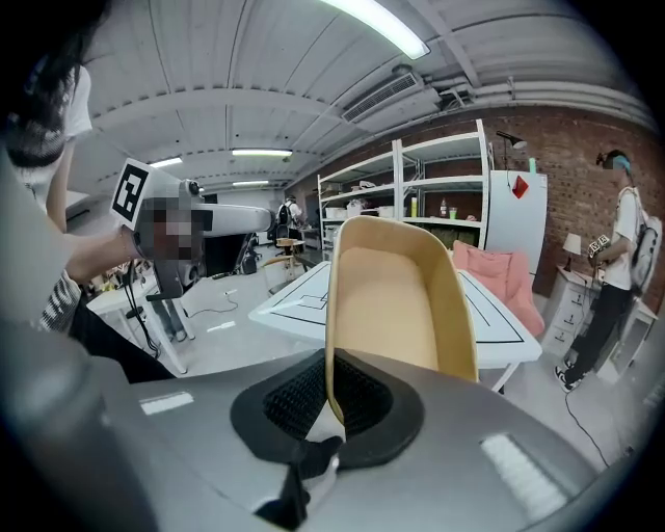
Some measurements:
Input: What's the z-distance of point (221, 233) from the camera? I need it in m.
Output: 0.137 meters.
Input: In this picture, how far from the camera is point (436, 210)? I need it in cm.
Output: 202.2 centimeters.
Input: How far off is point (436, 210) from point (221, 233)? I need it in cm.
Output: 266.2 centimeters.
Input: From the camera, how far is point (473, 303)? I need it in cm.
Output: 42.5 centimeters.
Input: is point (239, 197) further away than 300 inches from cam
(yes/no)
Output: No.
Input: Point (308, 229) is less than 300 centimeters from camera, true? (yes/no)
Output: No.
